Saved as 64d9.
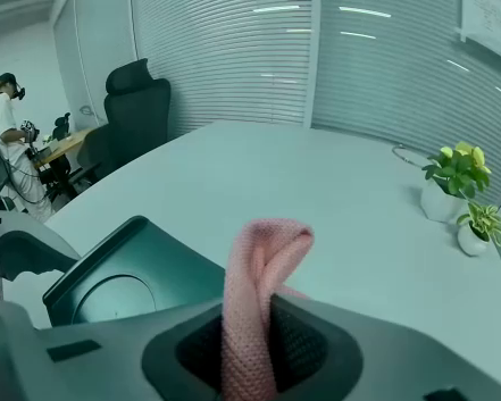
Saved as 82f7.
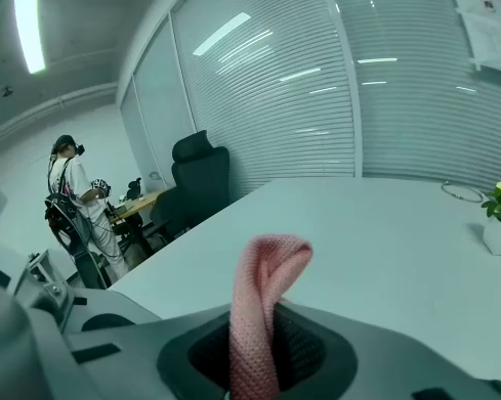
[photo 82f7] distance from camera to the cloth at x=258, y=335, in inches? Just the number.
2.3

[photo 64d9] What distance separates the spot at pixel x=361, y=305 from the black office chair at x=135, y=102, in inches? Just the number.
47.6

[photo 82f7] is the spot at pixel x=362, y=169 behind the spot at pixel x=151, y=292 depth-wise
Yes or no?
Yes

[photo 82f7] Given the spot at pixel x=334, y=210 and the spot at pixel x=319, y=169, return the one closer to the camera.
spot at pixel x=334, y=210

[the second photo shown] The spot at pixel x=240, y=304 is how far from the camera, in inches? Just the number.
2.7

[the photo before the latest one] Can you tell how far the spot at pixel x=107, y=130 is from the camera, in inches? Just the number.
34.2

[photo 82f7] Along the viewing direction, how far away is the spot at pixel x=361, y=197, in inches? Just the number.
16.0

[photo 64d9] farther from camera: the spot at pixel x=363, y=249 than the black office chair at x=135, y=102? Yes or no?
No

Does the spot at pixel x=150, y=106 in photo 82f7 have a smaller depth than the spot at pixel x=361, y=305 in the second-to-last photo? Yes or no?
No

